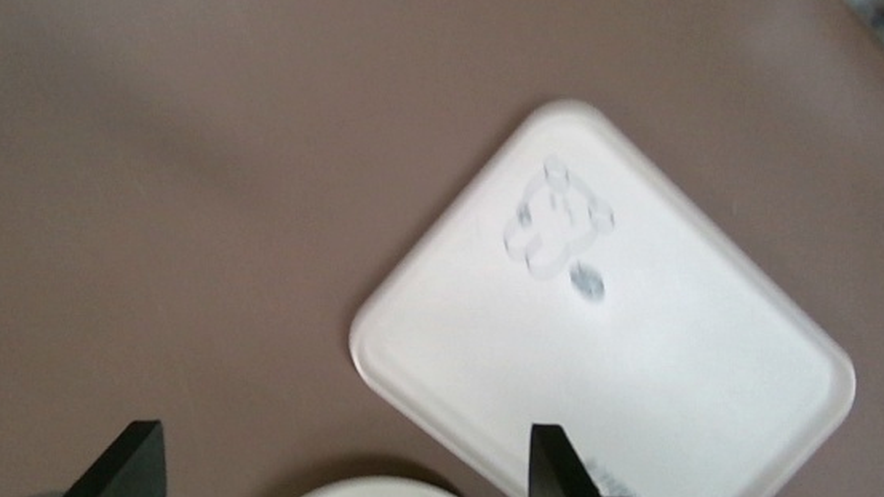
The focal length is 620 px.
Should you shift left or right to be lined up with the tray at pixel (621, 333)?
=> Right
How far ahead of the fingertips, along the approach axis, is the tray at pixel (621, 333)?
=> 23.8cm
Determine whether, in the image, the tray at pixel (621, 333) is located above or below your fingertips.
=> Above
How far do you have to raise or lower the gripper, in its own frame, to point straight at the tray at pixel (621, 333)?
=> 2.9cm down
